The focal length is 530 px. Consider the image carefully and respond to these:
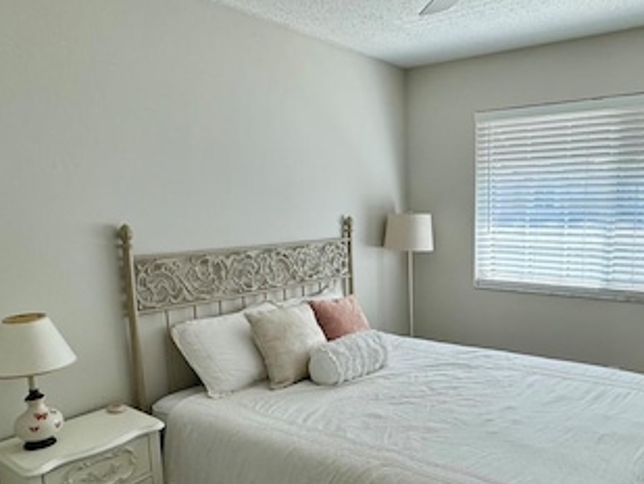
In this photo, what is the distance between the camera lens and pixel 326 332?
3.03 meters

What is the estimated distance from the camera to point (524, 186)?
367 centimetres

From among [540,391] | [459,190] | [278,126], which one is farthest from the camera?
[459,190]

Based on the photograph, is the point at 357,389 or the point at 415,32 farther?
the point at 415,32

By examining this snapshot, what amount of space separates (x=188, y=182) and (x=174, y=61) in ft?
1.91

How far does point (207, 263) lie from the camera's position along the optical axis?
2.95 metres

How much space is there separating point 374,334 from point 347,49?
2.01m

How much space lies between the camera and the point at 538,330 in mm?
3588

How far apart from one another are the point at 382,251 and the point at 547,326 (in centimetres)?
136

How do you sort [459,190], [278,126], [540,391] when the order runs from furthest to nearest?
[459,190]
[278,126]
[540,391]

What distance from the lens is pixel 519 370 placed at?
262cm

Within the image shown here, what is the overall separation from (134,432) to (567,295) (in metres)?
2.77

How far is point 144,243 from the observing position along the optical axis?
2.73 metres

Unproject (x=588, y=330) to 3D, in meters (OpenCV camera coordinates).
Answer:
(1.83, 0.61, 3.33)

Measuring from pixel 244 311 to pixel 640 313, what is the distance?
2.46 meters

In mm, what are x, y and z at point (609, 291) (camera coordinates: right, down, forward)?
(1916, 328, 3242)

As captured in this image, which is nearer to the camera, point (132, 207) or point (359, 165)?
point (132, 207)

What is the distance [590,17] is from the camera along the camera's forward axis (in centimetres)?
296

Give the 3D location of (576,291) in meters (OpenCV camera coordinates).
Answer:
(1.76, 0.34, 3.40)

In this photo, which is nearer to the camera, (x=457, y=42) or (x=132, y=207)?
(x=132, y=207)

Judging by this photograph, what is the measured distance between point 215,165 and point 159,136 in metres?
0.33

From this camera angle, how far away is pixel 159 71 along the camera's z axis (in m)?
2.79

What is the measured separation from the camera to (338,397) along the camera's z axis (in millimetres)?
2417
